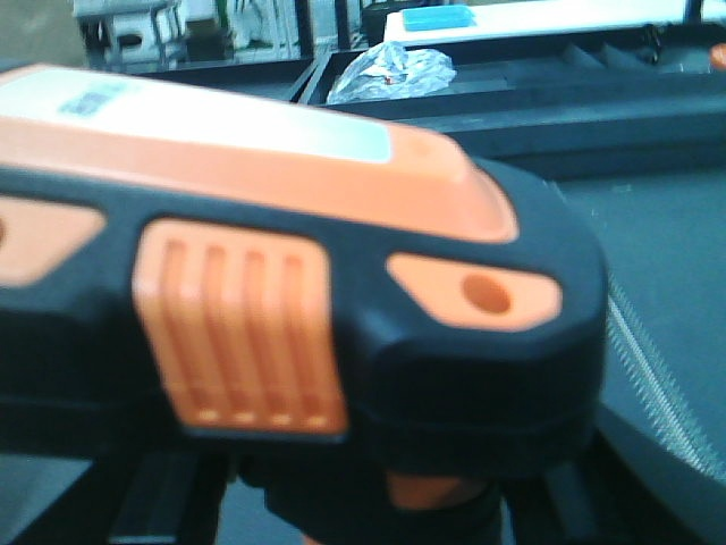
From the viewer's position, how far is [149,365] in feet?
0.205

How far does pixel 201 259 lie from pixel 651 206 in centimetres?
69.5

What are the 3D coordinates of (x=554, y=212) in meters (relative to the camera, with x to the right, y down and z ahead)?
(0.027, -0.006, 0.080)

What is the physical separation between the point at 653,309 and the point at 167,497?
0.503 meters

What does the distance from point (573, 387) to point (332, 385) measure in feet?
0.087

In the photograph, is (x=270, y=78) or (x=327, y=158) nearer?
(x=327, y=158)

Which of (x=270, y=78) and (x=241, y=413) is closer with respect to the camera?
(x=241, y=413)

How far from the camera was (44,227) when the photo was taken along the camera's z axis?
0.061m

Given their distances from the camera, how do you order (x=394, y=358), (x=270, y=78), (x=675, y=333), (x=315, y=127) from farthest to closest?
(x=270, y=78), (x=675, y=333), (x=315, y=127), (x=394, y=358)

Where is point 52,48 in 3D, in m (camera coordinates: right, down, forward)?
(-0.501, -0.339, 0.918)

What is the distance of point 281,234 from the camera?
0.065m

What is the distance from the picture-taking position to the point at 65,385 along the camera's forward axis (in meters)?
0.061

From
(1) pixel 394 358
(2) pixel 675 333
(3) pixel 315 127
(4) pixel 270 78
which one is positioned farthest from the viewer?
(4) pixel 270 78

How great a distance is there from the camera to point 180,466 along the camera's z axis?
0.293 feet

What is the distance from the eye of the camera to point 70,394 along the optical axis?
0.202 ft

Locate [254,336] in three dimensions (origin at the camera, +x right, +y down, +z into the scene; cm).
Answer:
(-1.2, 0.8, 6.1)

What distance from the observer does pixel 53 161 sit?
0.217ft

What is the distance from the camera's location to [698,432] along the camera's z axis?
389 millimetres

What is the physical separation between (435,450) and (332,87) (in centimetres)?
147.7

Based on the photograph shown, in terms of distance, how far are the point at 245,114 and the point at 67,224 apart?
0.034 m

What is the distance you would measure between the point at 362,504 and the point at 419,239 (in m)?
0.049

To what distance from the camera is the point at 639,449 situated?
0.083m
